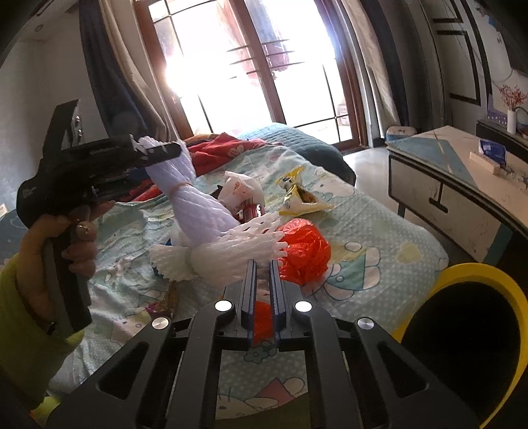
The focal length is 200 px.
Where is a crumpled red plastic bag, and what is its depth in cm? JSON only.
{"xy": [305, 252], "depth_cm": 17.6}
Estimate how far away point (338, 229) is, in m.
0.249
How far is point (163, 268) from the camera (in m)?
0.170
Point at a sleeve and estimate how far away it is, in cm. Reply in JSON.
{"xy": [195, 205], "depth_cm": 17.0}
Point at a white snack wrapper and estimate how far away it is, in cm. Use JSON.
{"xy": [239, 191], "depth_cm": 29.2}
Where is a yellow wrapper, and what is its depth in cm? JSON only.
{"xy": [299, 198], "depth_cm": 29.0}
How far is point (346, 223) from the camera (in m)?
0.251
